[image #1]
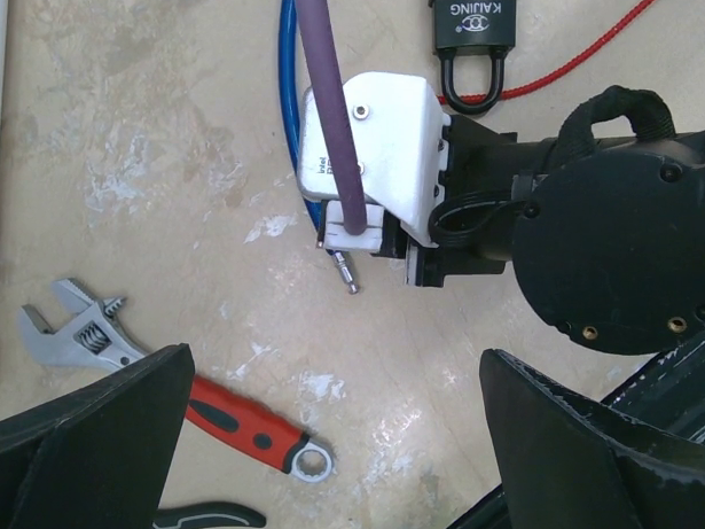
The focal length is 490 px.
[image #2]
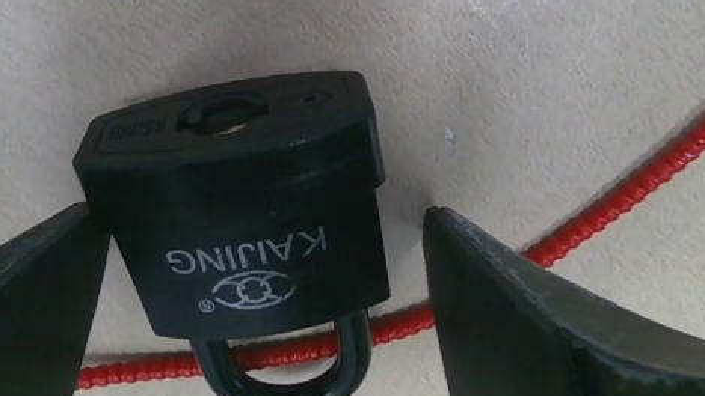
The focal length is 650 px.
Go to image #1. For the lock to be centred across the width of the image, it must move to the left.
